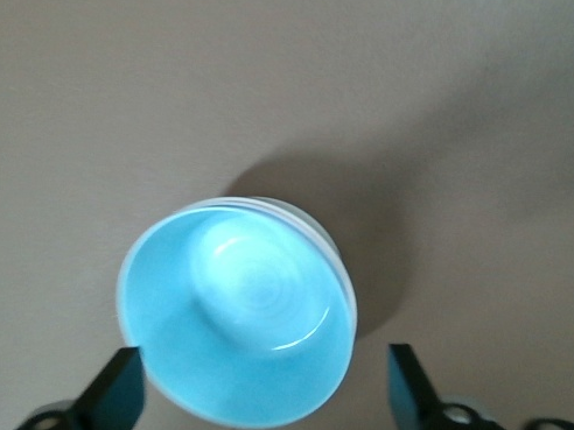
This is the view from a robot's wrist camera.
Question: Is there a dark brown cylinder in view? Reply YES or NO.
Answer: NO.

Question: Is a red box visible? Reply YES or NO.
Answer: NO.

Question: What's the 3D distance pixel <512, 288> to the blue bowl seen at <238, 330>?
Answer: It's about 0.15 m.

